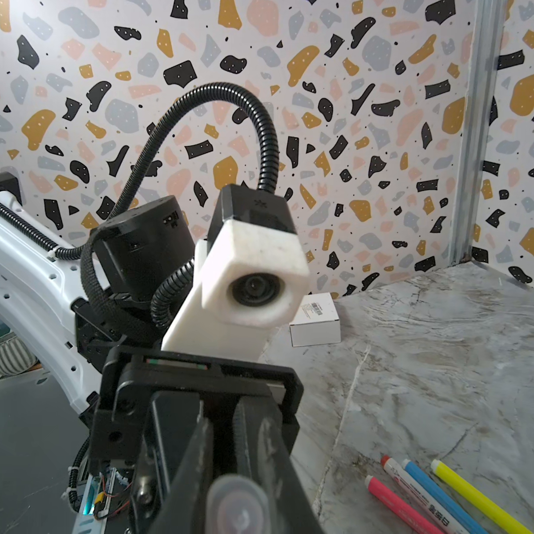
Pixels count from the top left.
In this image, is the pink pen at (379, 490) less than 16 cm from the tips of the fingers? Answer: No
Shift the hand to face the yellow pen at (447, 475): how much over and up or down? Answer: Right: 23.9 cm and down: 26.2 cm
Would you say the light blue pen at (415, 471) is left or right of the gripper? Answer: Right
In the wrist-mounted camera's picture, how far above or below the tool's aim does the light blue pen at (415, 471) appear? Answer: Down: 26.7 cm
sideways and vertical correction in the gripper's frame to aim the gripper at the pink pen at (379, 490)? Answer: Right: 16.2 cm and down: 27.7 cm
